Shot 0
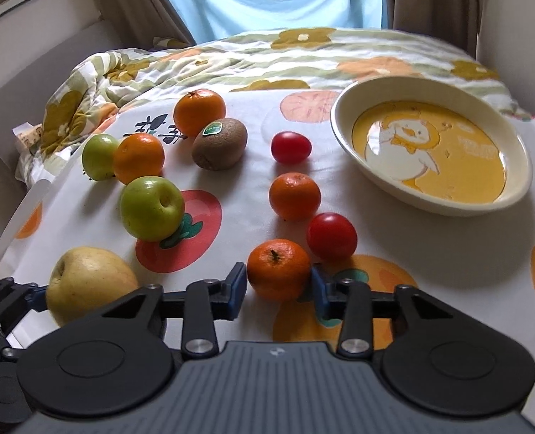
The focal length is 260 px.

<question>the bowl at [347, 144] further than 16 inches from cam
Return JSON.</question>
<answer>{"answer": false}</answer>
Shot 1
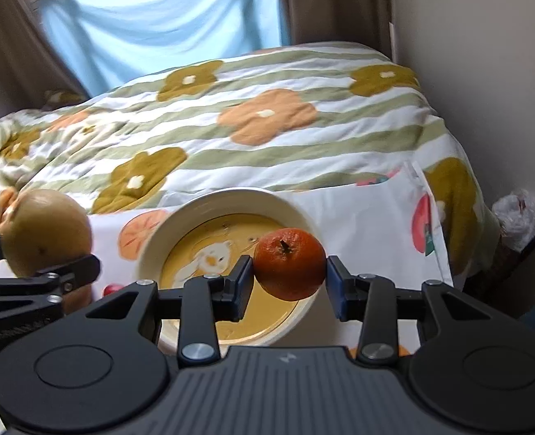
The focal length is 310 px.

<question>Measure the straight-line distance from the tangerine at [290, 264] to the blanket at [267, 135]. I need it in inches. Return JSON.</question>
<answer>{"answer_in": 27.5}</answer>
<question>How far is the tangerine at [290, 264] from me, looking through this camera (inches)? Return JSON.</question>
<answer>{"answer_in": 5.2}</answer>
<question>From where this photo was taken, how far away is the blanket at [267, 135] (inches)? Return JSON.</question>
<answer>{"answer_in": 31.0}</answer>
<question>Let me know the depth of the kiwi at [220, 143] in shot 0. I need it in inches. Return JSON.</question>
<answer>{"answer_in": 8.8}</answer>
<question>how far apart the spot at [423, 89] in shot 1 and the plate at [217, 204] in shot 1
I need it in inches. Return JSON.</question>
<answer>{"answer_in": 42.3}</answer>
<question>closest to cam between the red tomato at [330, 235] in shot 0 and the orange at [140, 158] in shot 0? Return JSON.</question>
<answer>{"answer": "red tomato"}</answer>
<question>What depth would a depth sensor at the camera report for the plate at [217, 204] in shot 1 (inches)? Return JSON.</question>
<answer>{"answer_in": 14.5}</answer>
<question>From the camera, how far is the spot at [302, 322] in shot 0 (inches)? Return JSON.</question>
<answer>{"answer_in": 6.0}</answer>
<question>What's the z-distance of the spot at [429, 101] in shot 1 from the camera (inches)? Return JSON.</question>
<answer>{"answer_in": 39.9}</answer>
